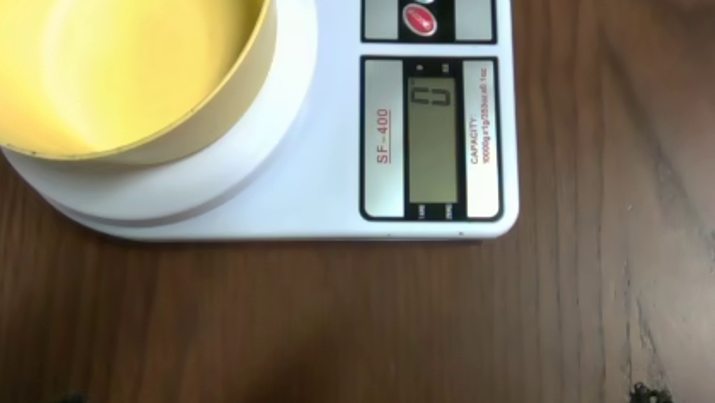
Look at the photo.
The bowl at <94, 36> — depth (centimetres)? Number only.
22.2
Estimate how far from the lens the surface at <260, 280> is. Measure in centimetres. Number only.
23.3
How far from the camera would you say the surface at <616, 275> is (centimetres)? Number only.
21.6
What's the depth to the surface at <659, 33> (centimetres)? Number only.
23.7
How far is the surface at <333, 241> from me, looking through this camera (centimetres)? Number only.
23.3
